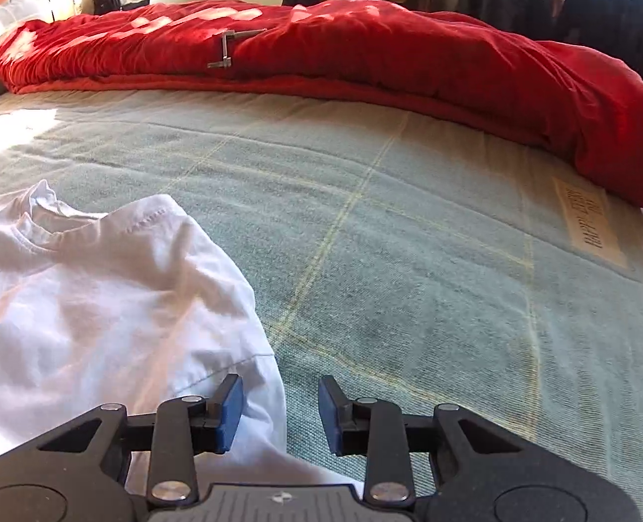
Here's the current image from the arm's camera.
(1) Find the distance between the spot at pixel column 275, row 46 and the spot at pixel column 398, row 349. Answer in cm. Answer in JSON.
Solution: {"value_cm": 47.8}
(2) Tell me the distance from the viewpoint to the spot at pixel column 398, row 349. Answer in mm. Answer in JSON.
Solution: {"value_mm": 198}
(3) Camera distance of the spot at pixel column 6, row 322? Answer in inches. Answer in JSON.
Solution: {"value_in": 6.8}
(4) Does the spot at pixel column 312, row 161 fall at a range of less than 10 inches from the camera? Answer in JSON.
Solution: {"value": false}
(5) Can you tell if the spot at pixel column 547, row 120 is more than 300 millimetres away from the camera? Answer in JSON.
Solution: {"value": true}
